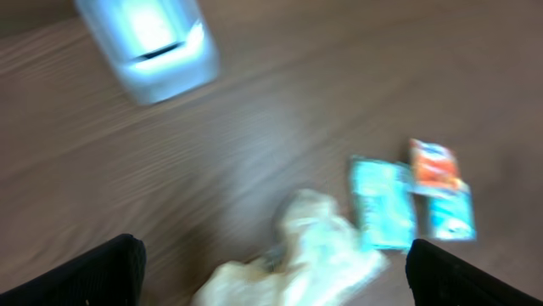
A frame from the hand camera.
**Question:** how far do the fingers have to go forward to get to the teal pack seen at x=382, y=178
A: 2.3 inches
B: 4.6 inches
C: 9.3 inches
**Answer:** C

**Question:** Is the teal pack seen at x=382, y=178 sitting left or right of the fingertips?
A: right
B: left
**Answer:** A

